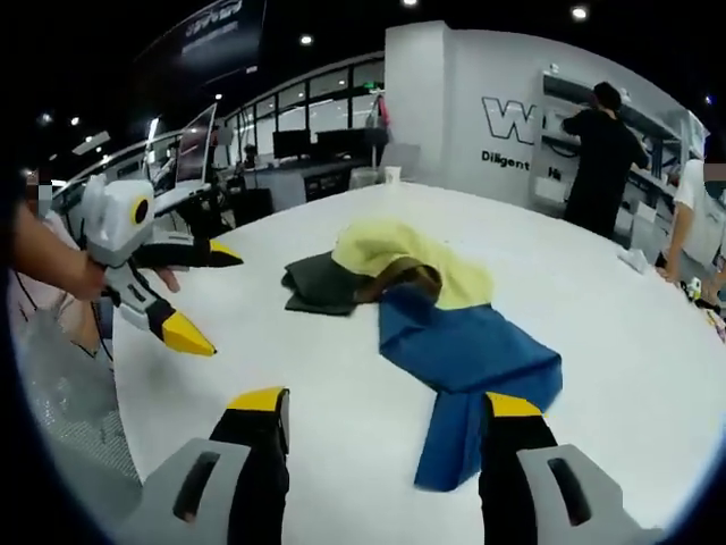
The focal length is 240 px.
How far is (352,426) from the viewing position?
0.541 ft

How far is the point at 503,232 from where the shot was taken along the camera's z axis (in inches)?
21.31

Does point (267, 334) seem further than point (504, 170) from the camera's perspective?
No

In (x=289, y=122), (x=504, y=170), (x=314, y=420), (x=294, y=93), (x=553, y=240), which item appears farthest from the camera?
(x=289, y=122)

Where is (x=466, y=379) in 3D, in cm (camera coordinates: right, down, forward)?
(8.1, 8.6, 19.4)

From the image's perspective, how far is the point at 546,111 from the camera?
115.2 centimetres

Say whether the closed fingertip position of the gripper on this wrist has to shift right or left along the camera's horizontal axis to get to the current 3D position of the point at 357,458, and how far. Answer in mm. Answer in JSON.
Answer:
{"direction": "left", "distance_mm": 25}

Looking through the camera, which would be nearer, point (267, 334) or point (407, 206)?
point (267, 334)

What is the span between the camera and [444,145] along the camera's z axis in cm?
213.4

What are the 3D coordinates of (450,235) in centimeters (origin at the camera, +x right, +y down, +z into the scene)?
(16.2, -10.6, 49.9)

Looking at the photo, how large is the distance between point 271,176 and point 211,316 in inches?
90.47

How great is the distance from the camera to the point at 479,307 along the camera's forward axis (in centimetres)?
28.4

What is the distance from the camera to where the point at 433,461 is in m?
0.137

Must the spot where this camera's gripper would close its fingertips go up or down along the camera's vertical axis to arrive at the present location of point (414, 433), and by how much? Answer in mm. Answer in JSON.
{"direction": "down", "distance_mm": 61}

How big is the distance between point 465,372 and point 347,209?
1.833 ft

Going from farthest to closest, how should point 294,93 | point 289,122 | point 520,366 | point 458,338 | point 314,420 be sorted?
point 289,122 > point 294,93 > point 458,338 > point 520,366 > point 314,420

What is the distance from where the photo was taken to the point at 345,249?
0.283m

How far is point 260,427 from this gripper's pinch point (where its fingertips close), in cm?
8.0

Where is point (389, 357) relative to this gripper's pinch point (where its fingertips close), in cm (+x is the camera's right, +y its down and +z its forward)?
(0.1, 1.6, 10.0)

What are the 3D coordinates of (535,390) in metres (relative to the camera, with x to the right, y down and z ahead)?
(0.153, 0.102, 0.178)

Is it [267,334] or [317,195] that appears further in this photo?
[317,195]

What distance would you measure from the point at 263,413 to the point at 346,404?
0.387 ft

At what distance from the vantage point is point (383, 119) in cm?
214.4

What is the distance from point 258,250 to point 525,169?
254.6 cm

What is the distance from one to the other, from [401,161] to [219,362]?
2.351 m

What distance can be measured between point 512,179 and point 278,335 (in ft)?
8.534

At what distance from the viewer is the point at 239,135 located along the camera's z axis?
4537 millimetres
